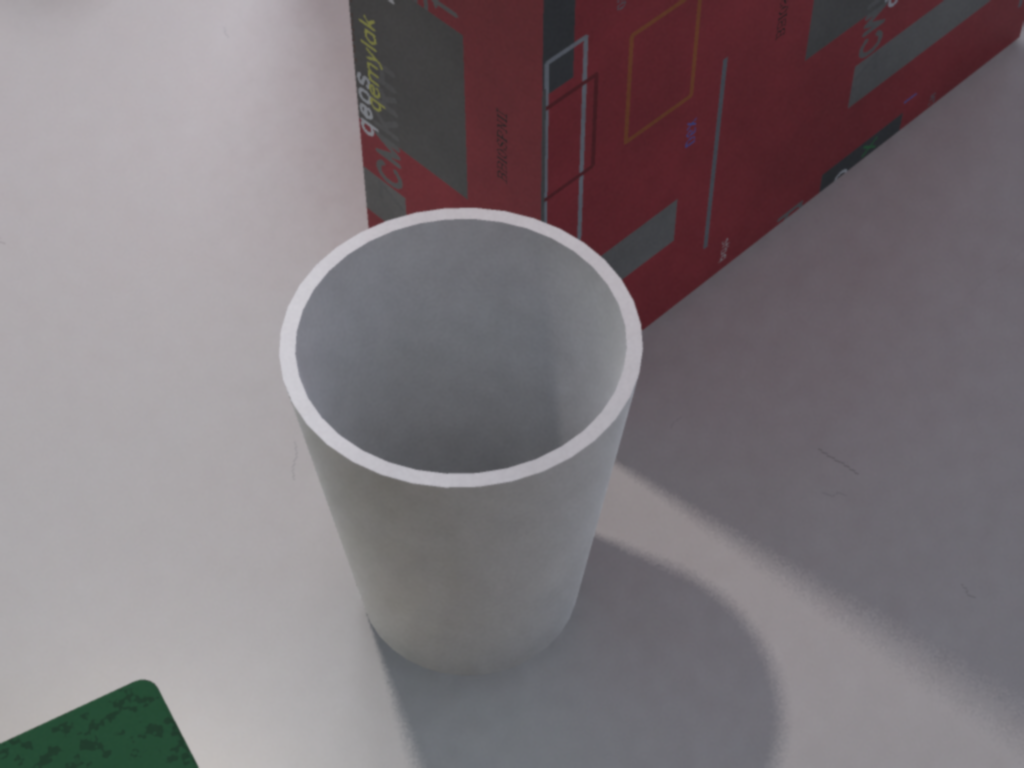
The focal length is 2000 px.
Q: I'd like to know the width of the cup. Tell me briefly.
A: Best guess: 6.5 cm.
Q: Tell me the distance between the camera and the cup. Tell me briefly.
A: 43.3 cm, roughly.
